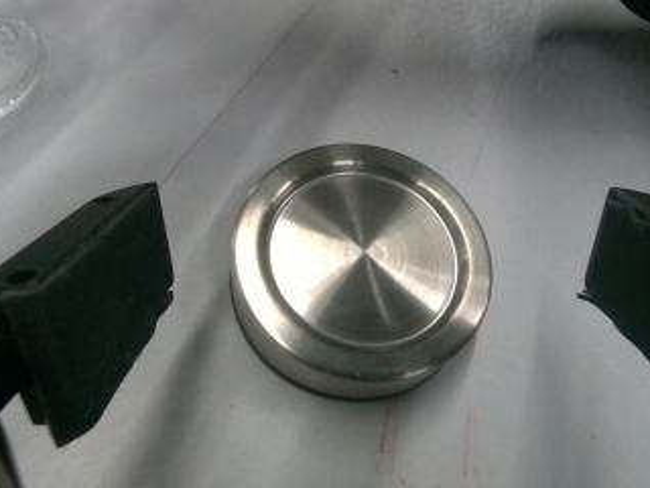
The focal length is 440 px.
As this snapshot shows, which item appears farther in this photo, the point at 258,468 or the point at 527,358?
the point at 527,358

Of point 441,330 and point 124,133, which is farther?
point 124,133

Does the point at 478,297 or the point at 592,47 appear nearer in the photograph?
the point at 478,297

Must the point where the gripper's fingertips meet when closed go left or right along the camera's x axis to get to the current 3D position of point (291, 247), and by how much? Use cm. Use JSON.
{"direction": "left", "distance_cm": 2.0}

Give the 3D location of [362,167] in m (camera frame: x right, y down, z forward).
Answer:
(0.011, -0.023, 0.132)

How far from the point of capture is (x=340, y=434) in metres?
0.113

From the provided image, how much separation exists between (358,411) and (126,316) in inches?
2.66

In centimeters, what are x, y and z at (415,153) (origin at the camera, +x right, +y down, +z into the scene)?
(3.4, -3.4, 16.4)

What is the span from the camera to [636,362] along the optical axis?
0.437 feet

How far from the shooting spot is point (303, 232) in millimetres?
120

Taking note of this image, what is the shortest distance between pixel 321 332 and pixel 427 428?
40 mm

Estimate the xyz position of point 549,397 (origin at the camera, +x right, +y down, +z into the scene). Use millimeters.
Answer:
(66, 45, 124)

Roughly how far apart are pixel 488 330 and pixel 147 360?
0.320ft

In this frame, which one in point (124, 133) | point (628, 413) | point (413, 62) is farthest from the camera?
point (413, 62)

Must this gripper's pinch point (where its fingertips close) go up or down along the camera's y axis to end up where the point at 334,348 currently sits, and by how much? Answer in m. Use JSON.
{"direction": "down", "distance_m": 0.030}

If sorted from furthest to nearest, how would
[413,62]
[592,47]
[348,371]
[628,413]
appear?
[592,47], [413,62], [628,413], [348,371]

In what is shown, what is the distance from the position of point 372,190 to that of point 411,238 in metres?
0.019

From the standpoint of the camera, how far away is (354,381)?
0.105 meters

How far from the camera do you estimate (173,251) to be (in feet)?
0.436

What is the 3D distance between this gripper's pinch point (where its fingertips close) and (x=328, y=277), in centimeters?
1.9

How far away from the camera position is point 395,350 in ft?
0.354

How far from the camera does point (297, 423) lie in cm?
11.3

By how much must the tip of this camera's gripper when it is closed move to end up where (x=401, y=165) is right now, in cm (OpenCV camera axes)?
(1.2, -1.9, 2.7)

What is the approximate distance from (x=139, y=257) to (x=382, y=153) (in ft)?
0.269

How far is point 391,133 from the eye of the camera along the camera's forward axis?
0.549ft

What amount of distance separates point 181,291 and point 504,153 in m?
0.129

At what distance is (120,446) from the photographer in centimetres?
10.7
